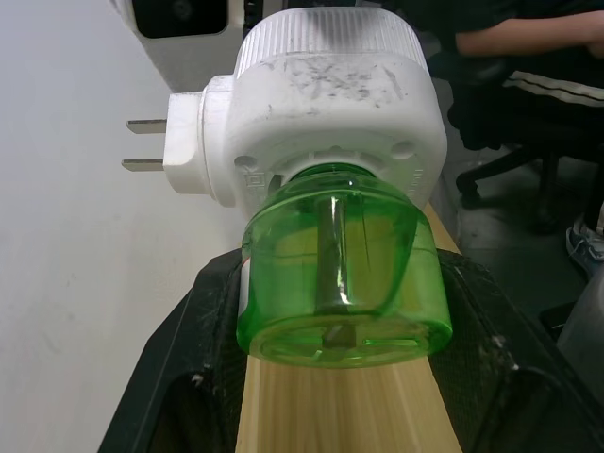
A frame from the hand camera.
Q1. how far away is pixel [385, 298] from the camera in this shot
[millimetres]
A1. The camera is 64 millimetres from pixel [385, 298].

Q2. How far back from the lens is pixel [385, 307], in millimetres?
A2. 63 millimetres from the camera.

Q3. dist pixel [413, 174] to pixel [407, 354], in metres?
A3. Roughly 0.042 metres in a straight line.

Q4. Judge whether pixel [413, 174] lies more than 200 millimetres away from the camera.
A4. nope

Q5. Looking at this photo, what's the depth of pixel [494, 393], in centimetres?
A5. Roughly 6.0 centimetres.

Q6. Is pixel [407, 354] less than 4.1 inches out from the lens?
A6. yep

